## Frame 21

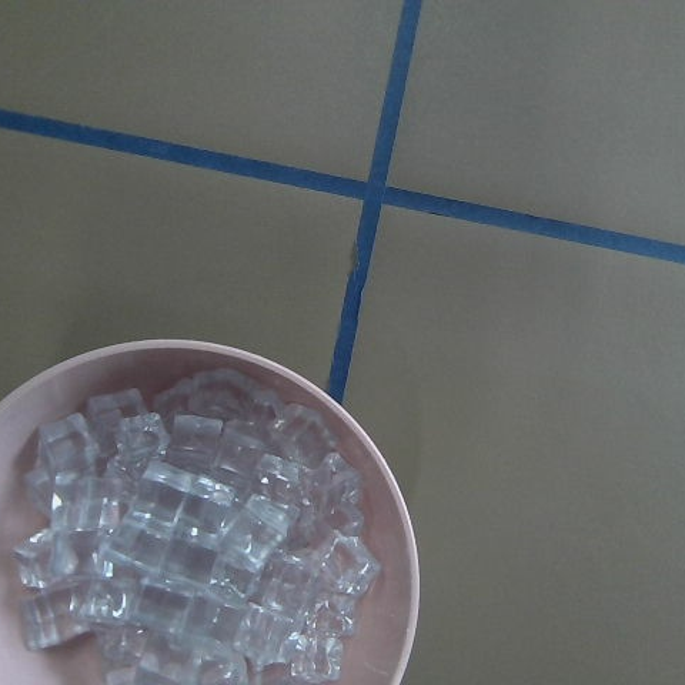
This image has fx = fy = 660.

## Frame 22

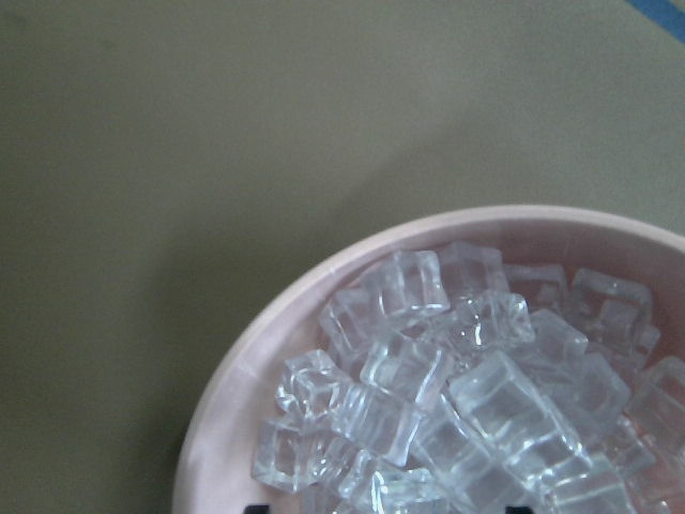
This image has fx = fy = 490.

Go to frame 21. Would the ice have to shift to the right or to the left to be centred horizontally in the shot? right
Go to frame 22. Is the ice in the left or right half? right
